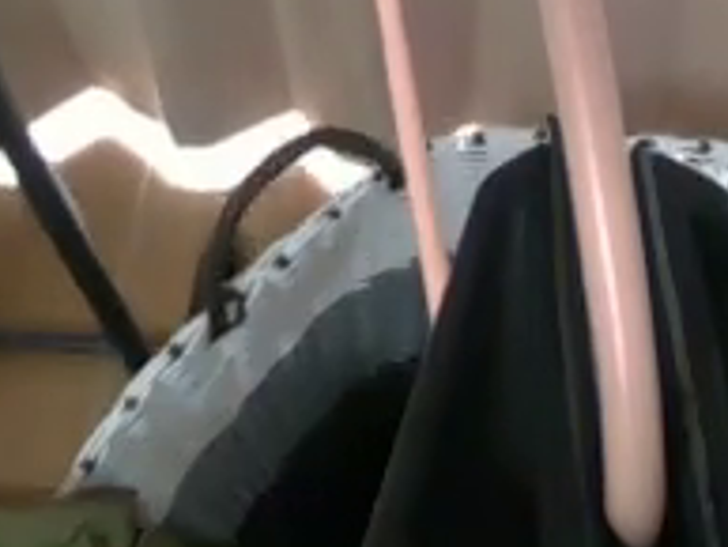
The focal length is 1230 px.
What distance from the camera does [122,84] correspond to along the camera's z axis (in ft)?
3.809

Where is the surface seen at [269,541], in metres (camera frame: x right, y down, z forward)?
(-0.055, 0.165, 0.771)

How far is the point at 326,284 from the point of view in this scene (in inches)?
27.79

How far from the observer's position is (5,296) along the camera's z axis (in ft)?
3.883

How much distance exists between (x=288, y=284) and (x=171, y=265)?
0.525 metres

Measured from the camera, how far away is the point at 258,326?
26.58 inches

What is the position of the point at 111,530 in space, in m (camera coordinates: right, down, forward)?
(-0.120, 0.125, 0.616)

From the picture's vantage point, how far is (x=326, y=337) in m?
0.748

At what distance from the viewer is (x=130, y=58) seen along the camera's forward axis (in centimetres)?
111.4

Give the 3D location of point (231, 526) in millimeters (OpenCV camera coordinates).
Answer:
(-75, 150, 743)

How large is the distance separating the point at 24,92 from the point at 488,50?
0.444 m

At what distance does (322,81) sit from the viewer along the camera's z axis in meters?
1.124

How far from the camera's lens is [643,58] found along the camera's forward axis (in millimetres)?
1035

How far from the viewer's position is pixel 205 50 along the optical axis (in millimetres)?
1099
